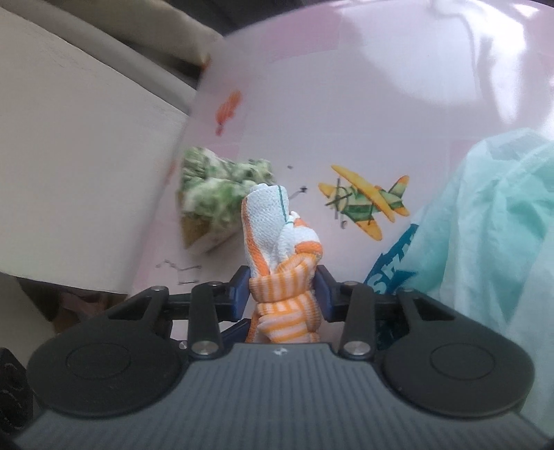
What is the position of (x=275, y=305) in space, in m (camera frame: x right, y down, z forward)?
(-0.003, 0.040, 0.122)

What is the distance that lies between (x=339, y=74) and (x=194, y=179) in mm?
188

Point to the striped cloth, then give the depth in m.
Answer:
[274,225], 0.138 m

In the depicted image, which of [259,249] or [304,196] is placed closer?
[259,249]

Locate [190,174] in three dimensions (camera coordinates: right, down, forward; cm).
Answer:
(-9.1, -4.8, 24.0)

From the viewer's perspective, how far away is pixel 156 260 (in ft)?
1.13

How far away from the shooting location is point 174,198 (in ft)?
1.15

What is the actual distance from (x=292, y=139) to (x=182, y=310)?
20.9cm

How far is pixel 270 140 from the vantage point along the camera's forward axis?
0.27 m

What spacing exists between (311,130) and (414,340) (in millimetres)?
222

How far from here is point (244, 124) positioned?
0.30 metres

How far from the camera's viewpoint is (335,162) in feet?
0.72

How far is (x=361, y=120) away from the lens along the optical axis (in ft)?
0.70

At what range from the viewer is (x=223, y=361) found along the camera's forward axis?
0.177 ft

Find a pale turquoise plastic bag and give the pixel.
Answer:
(485, 225)

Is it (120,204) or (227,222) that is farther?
(120,204)

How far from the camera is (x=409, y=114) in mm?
188

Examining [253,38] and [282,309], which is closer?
[282,309]

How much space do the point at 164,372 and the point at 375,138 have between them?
0.22 m
